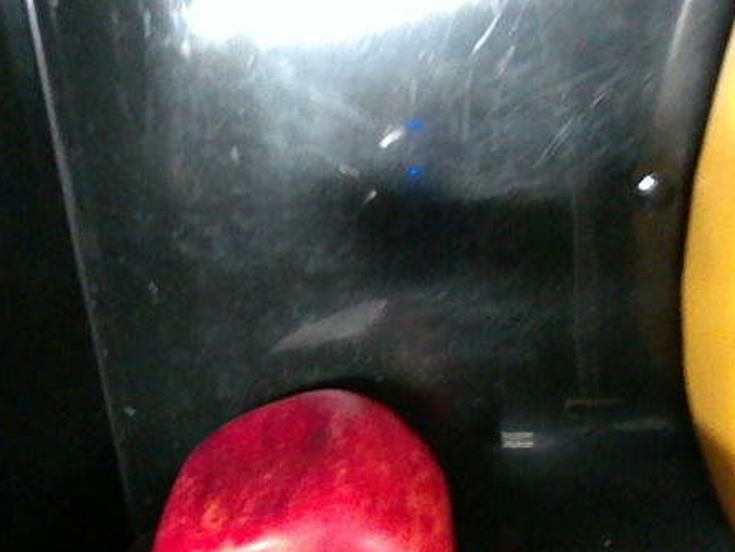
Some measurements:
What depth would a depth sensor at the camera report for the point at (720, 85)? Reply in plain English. The z-distance from the camera to the point at (720, 85) is 134 mm.
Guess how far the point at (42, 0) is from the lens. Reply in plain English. The camera's distance to the point at (42, 0) comes out to 156 mm.
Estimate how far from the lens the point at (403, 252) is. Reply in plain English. Seen from the camera, the point at (403, 252) lies at a depth of 164 mm.
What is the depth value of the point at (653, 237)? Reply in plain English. Relative to the camera, the point at (653, 237) sits at a depth of 156 mm.
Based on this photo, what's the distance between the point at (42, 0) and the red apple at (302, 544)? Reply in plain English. Measured in 3D, the distance from the point at (42, 0) to the red apple at (302, 544) is 138 mm.
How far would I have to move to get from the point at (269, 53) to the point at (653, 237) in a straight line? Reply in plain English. Taking depth into account, the point at (269, 53) and the point at (653, 237) are 103 mm apart.
